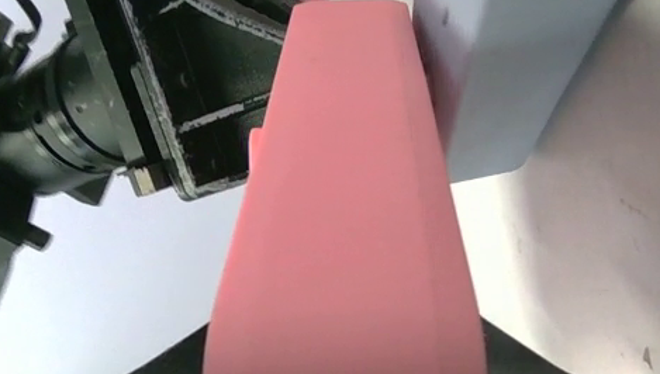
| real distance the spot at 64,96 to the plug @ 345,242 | 195 millimetres |
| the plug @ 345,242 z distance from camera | 84 millimetres |
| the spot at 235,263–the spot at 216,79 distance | 144 millimetres |
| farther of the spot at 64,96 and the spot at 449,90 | The spot at 64,96 |
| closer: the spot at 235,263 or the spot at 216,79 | The spot at 235,263 |
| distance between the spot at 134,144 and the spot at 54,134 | 53 millimetres |
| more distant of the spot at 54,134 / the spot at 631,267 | The spot at 54,134 |
